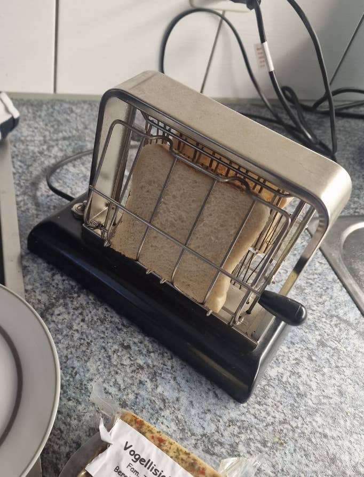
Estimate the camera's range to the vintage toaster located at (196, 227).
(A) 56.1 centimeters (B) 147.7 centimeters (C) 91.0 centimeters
(A) 56.1 centimeters
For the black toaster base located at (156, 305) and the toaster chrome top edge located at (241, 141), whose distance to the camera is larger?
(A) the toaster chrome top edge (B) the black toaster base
(B) the black toaster base
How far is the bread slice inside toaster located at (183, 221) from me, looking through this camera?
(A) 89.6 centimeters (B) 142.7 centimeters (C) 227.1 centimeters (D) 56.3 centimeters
(D) 56.3 centimeters
